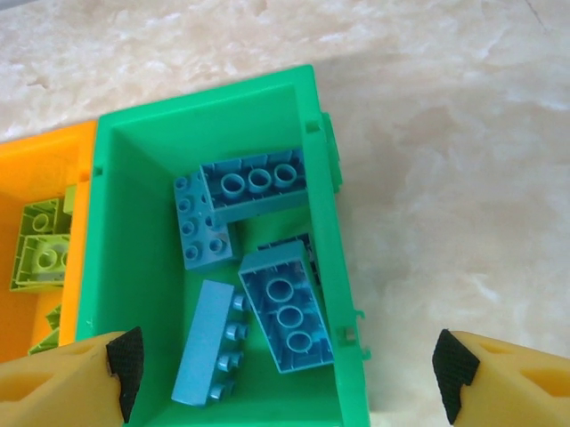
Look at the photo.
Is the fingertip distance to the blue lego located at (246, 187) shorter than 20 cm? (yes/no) yes
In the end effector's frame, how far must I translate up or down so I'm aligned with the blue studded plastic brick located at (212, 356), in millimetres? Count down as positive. 70
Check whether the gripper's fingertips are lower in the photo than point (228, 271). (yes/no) yes
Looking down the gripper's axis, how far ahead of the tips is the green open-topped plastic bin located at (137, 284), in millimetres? 81
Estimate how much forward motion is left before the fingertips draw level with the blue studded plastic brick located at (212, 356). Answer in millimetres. 62
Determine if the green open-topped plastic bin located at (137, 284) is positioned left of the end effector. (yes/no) yes
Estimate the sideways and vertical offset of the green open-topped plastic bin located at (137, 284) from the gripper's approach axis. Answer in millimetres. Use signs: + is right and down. (-78, 39)
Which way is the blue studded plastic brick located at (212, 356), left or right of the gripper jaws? left
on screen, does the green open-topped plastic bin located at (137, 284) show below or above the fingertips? above
